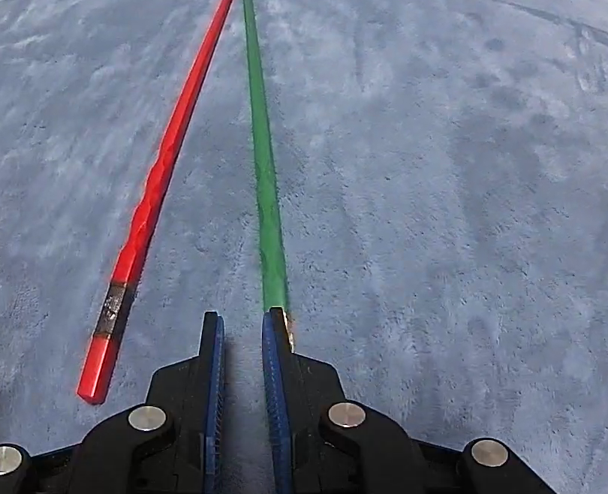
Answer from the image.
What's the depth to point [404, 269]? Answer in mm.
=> 148 millimetres
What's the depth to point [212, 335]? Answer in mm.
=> 112 millimetres
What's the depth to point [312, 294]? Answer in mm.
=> 144 millimetres
